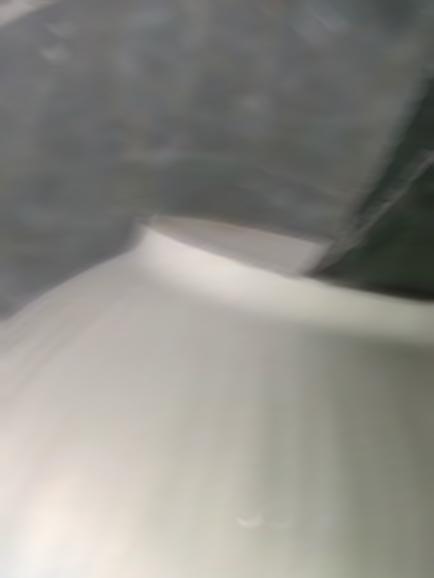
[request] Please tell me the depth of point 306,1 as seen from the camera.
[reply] Maybe 30.5 centimeters.
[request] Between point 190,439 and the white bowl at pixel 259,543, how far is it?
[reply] About 1.6 centimeters apart.
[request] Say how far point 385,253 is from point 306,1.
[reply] About 19.8 centimeters apart.
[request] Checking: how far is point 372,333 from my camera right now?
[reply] Somewhere near 13.5 centimeters.
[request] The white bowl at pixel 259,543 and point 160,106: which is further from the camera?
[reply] That's point 160,106.
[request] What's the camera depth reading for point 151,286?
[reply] Its depth is about 13.9 centimeters.
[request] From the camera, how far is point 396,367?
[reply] I'd estimate 13.3 centimeters.
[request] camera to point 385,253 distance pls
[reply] It's about 12.2 centimeters away.
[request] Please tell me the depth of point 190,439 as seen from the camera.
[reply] Maybe 12.1 centimeters.
